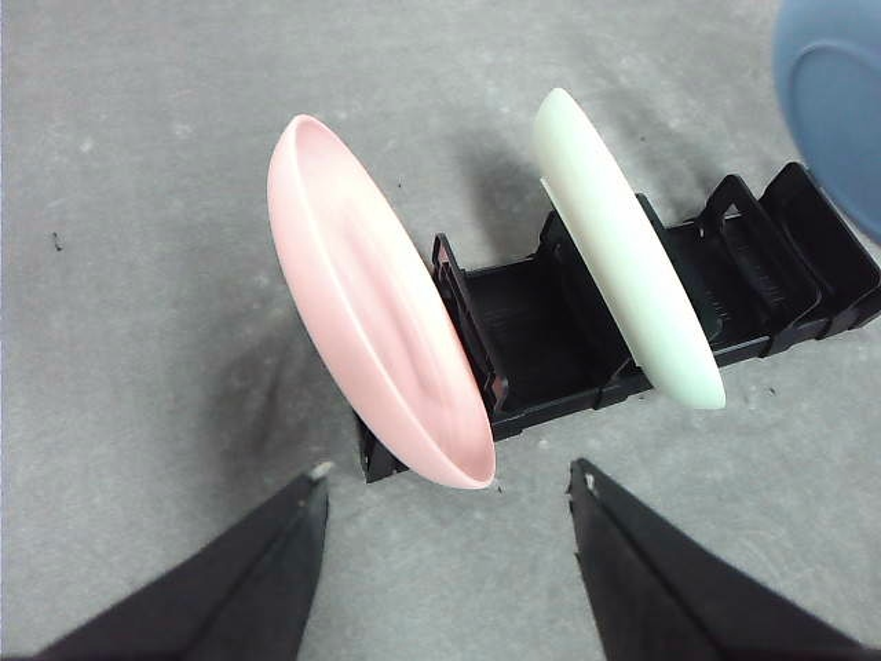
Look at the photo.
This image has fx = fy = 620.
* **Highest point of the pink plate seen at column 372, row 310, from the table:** 7.3 inches
